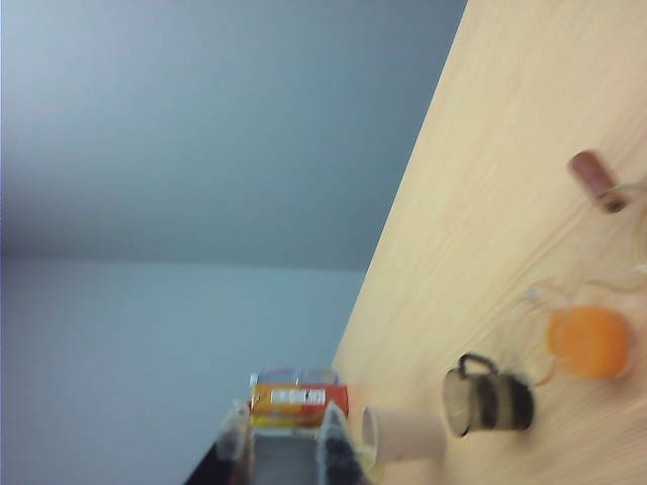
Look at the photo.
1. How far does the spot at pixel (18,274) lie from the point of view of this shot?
8.2 feet
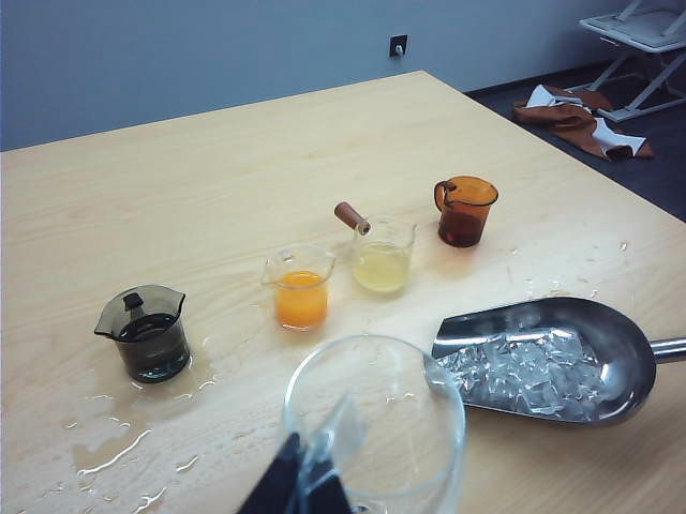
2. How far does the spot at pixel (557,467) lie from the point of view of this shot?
1.2 feet
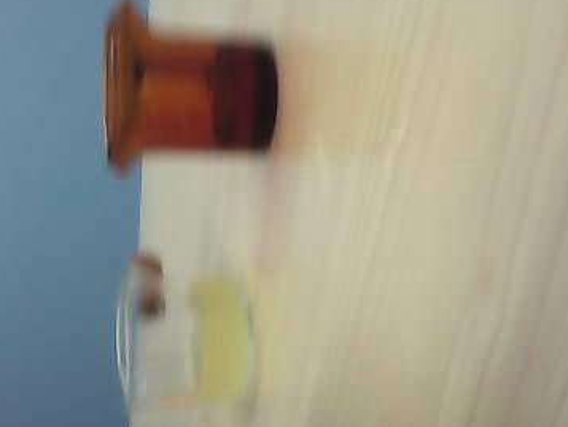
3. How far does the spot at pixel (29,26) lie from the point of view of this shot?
4.8 feet
